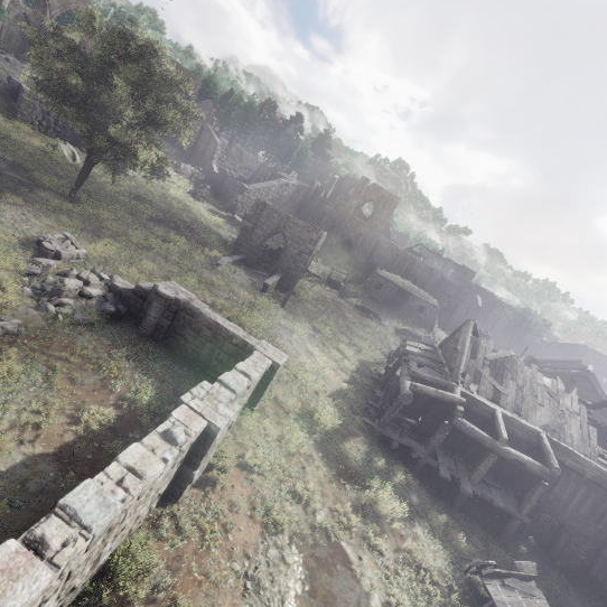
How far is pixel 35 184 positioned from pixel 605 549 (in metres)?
34.2

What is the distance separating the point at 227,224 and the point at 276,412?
24644mm

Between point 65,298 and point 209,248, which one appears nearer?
point 65,298

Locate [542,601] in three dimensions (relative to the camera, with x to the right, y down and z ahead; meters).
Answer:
(8.38, 10.42, 12.57)

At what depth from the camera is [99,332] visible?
13.2 metres

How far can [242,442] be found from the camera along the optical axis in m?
12.6

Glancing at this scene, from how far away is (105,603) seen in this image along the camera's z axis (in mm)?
7009

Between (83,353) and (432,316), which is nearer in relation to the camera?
(83,353)

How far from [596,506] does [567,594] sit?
406cm

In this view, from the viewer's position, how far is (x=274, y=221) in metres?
28.6

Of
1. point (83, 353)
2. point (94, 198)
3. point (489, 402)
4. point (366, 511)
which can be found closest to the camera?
point (83, 353)

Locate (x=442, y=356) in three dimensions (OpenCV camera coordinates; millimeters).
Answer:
(9515, 3581, 24122)

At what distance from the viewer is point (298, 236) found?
28.6 m

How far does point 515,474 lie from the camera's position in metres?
17.6

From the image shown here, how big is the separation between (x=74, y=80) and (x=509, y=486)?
1095 inches

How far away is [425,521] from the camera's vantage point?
45.2ft

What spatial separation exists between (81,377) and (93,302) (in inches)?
149

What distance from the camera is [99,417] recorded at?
1028 centimetres

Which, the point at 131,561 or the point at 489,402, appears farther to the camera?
the point at 489,402

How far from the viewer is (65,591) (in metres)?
5.97

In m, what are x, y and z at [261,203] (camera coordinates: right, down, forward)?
(-3.30, -8.04, 28.47)

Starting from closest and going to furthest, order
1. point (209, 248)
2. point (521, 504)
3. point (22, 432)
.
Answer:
1. point (22, 432)
2. point (521, 504)
3. point (209, 248)

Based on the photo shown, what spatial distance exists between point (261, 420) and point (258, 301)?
870 cm
